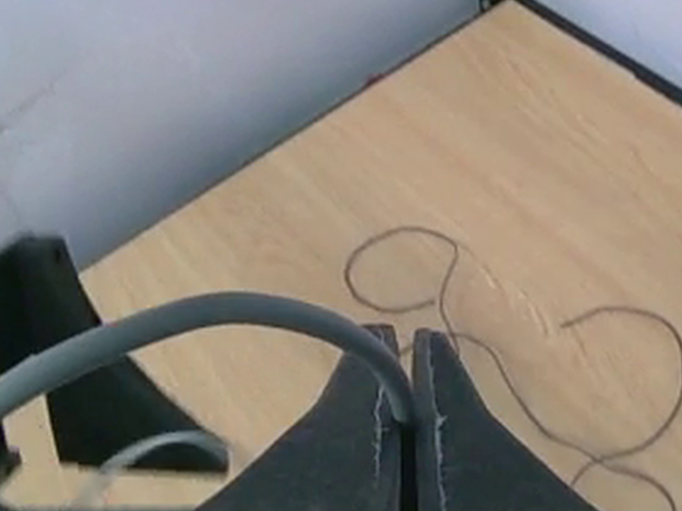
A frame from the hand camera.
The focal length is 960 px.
How much distance separates the camera from the spot at (79, 64)? Spell it out. -> Eight hundred fourteen millimetres
Less than 2000 millimetres from the camera: is that where the spot at (507, 86) is? -> Yes
If I'm looking through this camera, how far away is the spot at (487, 333)? Spell it out. -> Seven hundred thirty-three millimetres
depth of the spot at (658, 221)
Spell it out. -> Seven hundred fifty-six millimetres
